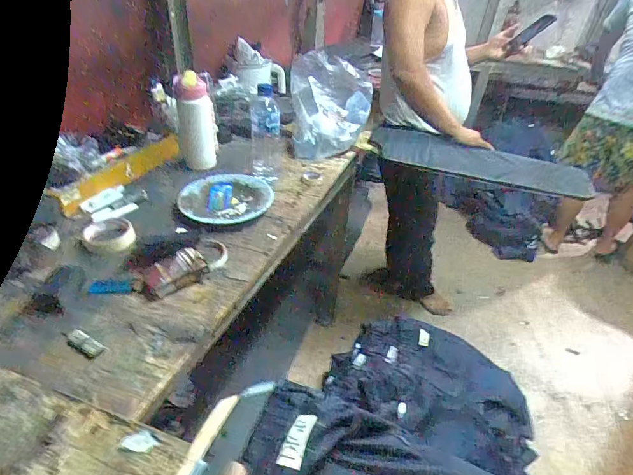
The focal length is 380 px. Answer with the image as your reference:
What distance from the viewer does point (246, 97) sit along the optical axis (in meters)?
1.157

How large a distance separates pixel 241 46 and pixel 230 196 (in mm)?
790

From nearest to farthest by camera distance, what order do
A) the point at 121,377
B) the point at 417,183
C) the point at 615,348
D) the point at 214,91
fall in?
the point at 121,377 → the point at 214,91 → the point at 417,183 → the point at 615,348

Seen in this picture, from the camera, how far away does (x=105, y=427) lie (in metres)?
0.403

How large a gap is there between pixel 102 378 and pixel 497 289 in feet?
6.290

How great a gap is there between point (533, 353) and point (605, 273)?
0.908 meters

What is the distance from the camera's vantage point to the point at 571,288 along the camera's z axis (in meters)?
2.061

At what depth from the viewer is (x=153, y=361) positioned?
1.657 feet

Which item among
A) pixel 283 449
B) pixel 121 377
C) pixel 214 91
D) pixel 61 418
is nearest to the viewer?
pixel 283 449

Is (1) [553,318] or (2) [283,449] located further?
(1) [553,318]

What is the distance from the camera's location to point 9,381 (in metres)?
0.439

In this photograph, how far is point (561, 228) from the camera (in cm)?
240.4

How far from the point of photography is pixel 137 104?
93.5 centimetres

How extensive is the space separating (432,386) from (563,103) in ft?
2.579

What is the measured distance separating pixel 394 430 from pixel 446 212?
5.334ft

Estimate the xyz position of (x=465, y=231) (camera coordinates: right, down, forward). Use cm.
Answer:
(92.3, -3.8, 235.5)

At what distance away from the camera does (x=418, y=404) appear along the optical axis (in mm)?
919

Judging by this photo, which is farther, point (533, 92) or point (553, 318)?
point (553, 318)

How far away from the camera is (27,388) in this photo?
1.423 ft

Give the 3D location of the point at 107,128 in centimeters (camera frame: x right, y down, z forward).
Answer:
(-47.8, -25.0, 86.9)

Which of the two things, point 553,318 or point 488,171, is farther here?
point 553,318

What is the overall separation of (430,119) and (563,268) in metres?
1.463

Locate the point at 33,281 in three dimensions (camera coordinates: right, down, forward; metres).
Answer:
(-0.443, 0.068, 0.593)
